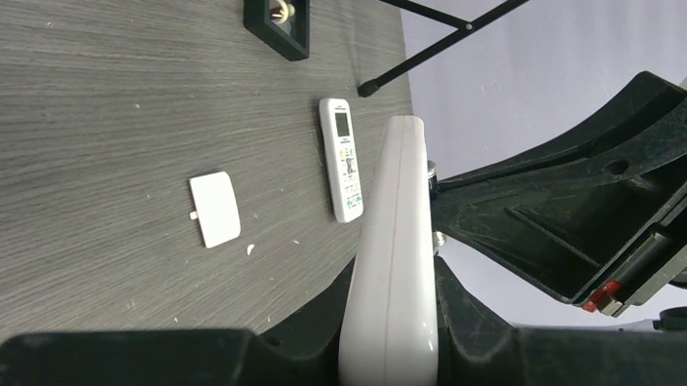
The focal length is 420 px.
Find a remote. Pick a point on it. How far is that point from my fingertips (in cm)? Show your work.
Where the fingertips would meet: pixel (393, 260), depth ≈ 14.9 cm
Remote: pixel (334, 110), depth ≈ 44.1 cm
Ahead = object depth − fingertip depth = 44.1 − 14.9 = 29.2 cm
Right of the fingertips ≈ -6.8 cm
Down from the fingertips ≈ -12.1 cm
Total distance = √(ahead² + right² + down²) = √(29.2² + (-6.8)² + (-12.1)²) = 32.3 cm
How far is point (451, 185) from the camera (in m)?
0.185
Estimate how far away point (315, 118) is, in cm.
44.2
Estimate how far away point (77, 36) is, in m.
0.215
